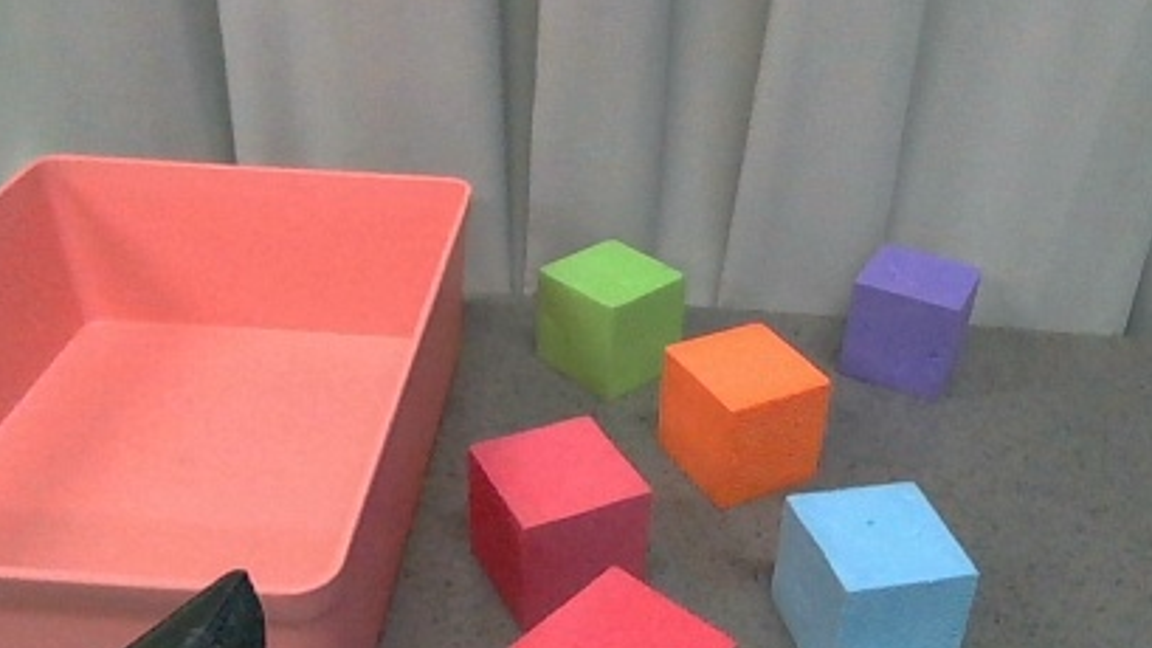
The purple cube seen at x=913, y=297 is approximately 2.5 in in width.
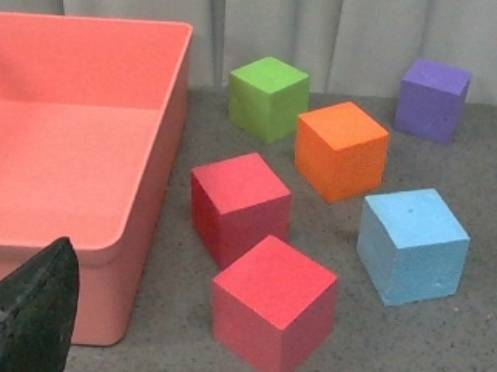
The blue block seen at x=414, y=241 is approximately 3.4 in in width.
